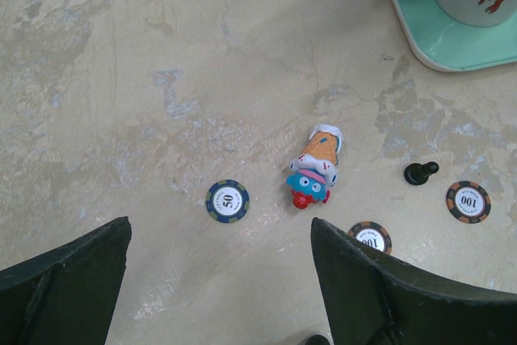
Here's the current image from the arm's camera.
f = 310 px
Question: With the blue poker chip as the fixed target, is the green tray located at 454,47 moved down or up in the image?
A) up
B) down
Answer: B

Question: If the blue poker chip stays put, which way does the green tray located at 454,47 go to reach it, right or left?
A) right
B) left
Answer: B

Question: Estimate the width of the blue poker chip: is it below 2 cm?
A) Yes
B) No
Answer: B

